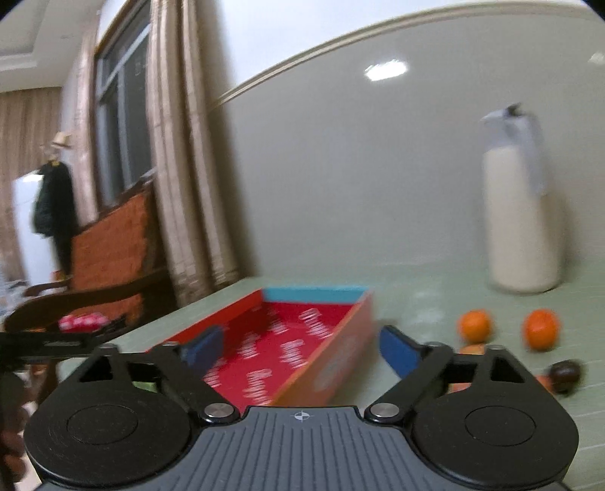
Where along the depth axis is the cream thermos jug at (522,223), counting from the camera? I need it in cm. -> That's 28.7 centimetres.
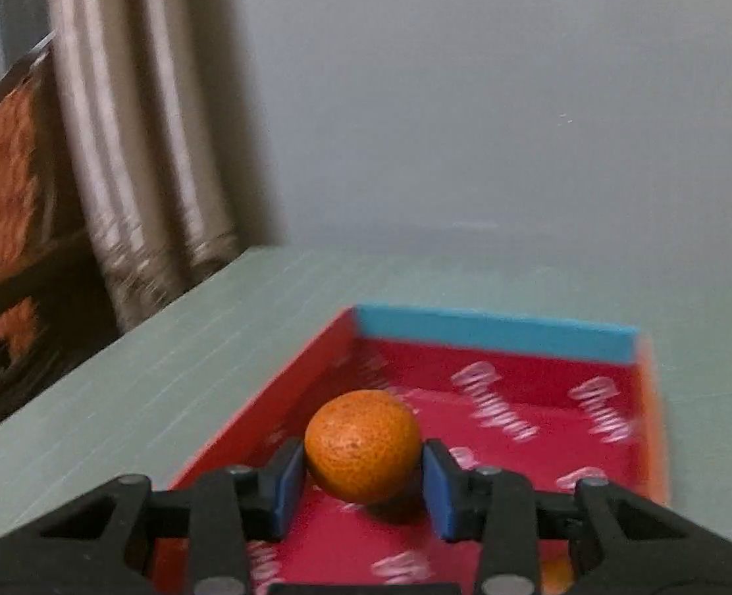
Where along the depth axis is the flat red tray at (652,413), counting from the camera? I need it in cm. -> That's 16.4 centimetres.
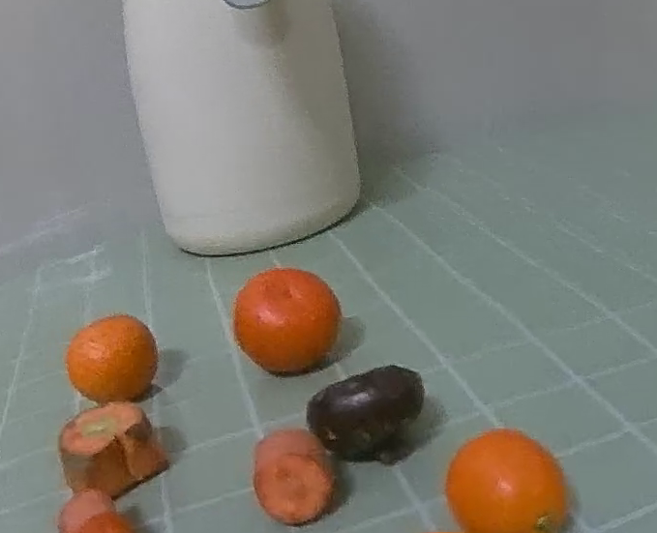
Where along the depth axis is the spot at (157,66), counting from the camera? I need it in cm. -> That's 38.0 centimetres.
